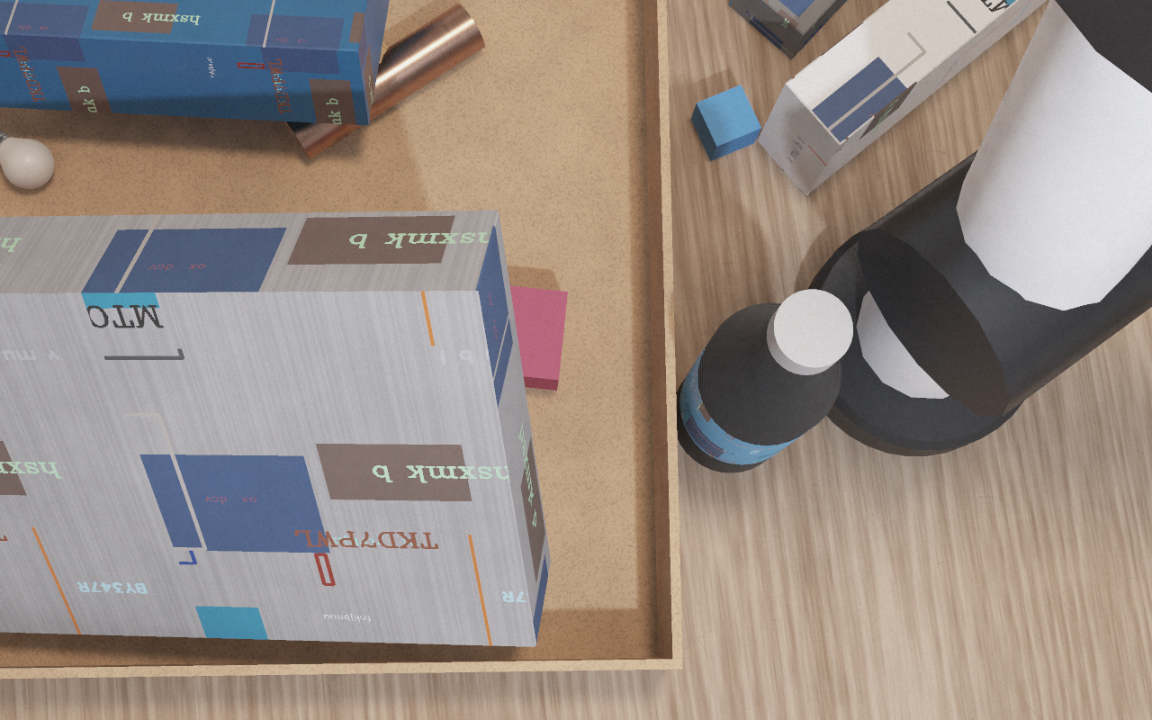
Q: Could you estimate how far the block at (725, 122) is from the camera?
A: 175.1 cm B: 81.8 cm C: 374.8 cm
A: B: 81.8 cm
Q: What's the distance between the spot at (74, 553) and the block at (725, 122)?
A: 68.8 cm B: 38.5 cm
A: B: 38.5 cm
Q: Which has the lower depth value, the bottle at (763, 381) or the spot at (968, 9)?
A: the spot at (968, 9) B: the bottle at (763, 381)
A: B: the bottle at (763, 381)
Q: Could you estimate how far the spot at (74, 553) is from the camera?
A: 69.8 cm B: 271.1 cm C: 137.5 cm D: 35.4 cm
A: A: 69.8 cm
Q: Is it the case that the spot at (418, 543) is closer to the camera than the spot at (791, 4)?
A: Yes B: No
A: A: Yes
Q: Which is nearer to the camera, would you say: the spot at (77, 250) or the spot at (627, 540)?
A: the spot at (627, 540) B: the spot at (77, 250)
A: B: the spot at (77, 250)
Q: Give the 3D distance separating the bottle at (763, 381) and the spot at (77, 250).
A: 81.0 cm B: 27.9 cm C: 138.2 cm D: 47.5 cm
A: B: 27.9 cm
Q: Please report the distance between the lens and the spot at (571, 248).
A: 82.6 cm B: 133.9 cm
A: A: 82.6 cm
